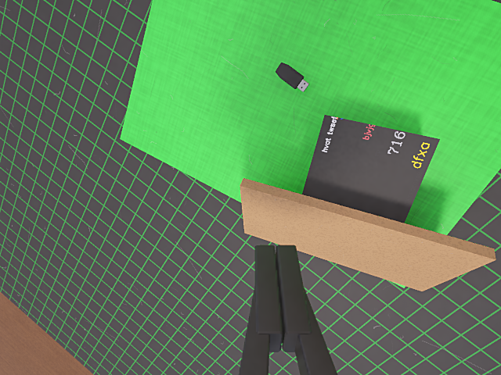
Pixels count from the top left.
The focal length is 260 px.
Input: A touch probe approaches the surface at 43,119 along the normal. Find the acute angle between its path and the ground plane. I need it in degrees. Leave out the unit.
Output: 90
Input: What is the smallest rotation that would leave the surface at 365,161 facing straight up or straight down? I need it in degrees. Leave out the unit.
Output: 0
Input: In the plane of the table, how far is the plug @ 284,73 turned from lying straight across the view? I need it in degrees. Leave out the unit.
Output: 36
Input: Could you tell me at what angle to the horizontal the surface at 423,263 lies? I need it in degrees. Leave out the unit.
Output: 40
